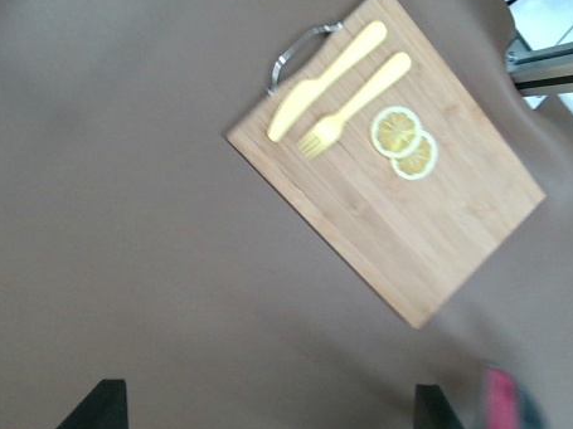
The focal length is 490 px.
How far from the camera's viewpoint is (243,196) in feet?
1.792

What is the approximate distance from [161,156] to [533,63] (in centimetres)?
42.7

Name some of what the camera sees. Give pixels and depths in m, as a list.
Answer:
- cutting board [451,233]: 0.595 m

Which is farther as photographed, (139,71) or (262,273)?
(262,273)

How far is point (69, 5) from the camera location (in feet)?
1.592

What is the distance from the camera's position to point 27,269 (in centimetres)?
51.3

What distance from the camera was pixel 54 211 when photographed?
51.0 centimetres

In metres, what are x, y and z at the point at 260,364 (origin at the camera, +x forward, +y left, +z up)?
(0.580, 0.031, -0.179)

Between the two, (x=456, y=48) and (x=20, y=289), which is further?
(x=456, y=48)

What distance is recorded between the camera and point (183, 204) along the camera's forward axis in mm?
535

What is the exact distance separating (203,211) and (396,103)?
0.810 ft

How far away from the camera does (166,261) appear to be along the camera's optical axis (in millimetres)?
540

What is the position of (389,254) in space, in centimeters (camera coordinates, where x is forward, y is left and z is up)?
(58.4, -12.4, -4.9)

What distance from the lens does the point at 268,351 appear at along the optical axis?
1.902 ft

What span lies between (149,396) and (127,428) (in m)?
0.443

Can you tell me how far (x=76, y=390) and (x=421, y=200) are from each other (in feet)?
1.472

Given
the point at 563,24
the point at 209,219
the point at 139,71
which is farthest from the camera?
the point at 563,24

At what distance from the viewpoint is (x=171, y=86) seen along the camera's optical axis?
20.27 inches
